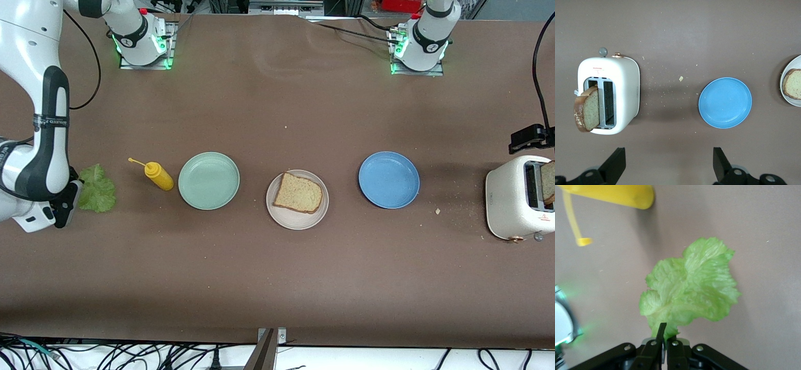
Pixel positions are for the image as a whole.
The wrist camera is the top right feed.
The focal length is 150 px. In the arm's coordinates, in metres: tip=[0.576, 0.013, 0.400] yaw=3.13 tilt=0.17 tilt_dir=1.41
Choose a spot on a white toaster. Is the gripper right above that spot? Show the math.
White toaster: at (626, 92)
Spot straight below the gripper: (679, 82)
Error right in the image ≈ -0.148 m
Error up in the image ≈ 0.001 m
Image right, in the arm's axes = (cos(yaw), sin(yaw)) = (cos(3.13), sin(3.13)) = (-1.000, 0.012)
Image up, in the arm's axes = (-sin(yaw), cos(yaw)) = (-0.012, -1.000)
Move = error right * image right + error up * image up = -0.148 * (-1.000, 0.012) + 0.001 * (-0.012, -1.000) = (0.148, -0.003) m
Goal = tip + move = (0.576, 0.013) + (0.148, -0.003) = (0.724, 0.010) m
Length of the move = sqrt(0.148^2 + (-0.003)^2) = 0.148 m
Lined up (within 0.02 m)? 0.148 >= 0.02, so no
